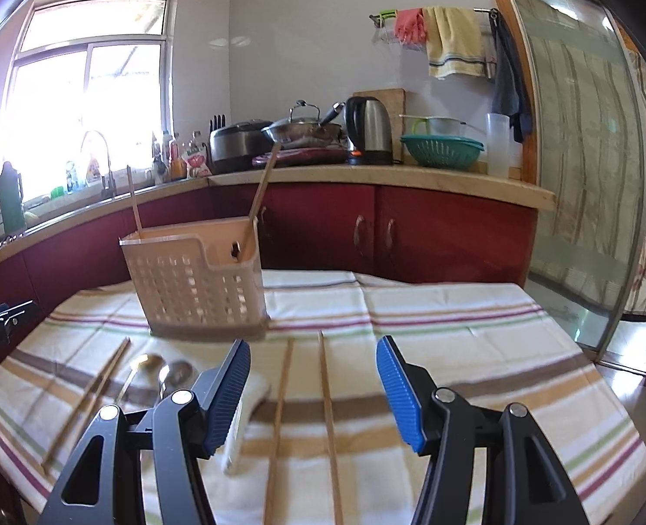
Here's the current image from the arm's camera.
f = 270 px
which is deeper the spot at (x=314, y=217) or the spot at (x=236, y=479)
spot at (x=314, y=217)
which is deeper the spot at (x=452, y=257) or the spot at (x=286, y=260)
spot at (x=286, y=260)
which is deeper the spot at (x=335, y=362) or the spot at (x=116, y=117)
spot at (x=116, y=117)
